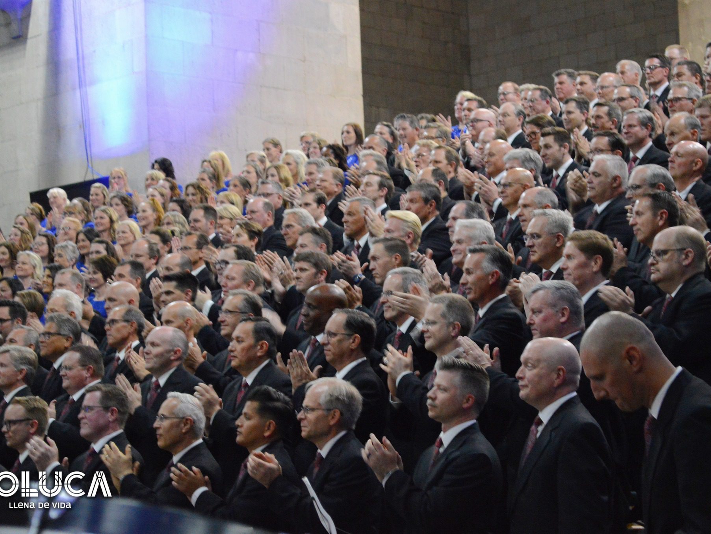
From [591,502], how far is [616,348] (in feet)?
2.46

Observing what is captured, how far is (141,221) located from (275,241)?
10.1ft

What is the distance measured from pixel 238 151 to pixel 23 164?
3.14 metres

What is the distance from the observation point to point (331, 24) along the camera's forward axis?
26.2m

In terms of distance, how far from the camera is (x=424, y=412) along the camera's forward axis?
8016 mm

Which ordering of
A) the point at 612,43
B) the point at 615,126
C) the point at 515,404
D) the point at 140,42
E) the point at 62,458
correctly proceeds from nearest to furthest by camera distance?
the point at 515,404 < the point at 62,458 < the point at 615,126 < the point at 140,42 < the point at 612,43

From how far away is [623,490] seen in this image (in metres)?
7.54

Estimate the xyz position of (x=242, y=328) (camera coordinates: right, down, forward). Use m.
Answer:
(-0.53, 0.29, 9.74)

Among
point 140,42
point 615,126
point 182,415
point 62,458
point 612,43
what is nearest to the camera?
point 182,415

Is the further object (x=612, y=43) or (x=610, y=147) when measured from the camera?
(x=612, y=43)

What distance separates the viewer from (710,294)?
7681 mm

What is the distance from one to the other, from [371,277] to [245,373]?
7.74ft

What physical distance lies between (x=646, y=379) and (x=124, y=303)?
7259 millimetres

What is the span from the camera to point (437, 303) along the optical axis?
8.48m

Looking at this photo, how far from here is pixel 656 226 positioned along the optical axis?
8.97 meters

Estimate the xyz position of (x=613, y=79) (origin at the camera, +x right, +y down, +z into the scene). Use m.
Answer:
(2.05, -1.49, 16.42)

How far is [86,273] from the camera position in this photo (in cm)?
1483

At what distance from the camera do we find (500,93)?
18.8 metres

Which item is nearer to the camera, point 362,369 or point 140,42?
point 362,369

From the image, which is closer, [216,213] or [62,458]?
[62,458]

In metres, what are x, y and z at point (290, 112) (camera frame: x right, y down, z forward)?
(-0.79, -1.89, 25.26)

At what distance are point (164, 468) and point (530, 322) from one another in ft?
7.78

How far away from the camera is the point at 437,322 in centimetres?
836
